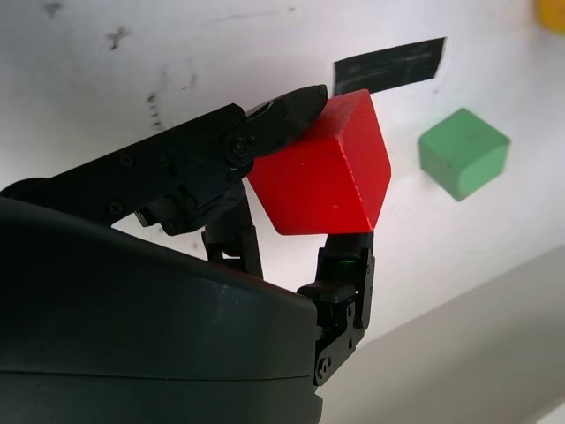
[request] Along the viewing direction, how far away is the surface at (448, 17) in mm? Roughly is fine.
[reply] 214 millimeters
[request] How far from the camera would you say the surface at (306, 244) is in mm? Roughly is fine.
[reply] 298 millimeters
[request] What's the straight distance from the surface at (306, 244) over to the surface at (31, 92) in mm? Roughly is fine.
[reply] 211 millimeters
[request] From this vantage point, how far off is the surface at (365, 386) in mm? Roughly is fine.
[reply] 555 millimeters
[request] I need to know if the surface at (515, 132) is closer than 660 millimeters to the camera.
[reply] yes
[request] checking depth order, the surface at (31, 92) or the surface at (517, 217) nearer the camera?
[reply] the surface at (31, 92)
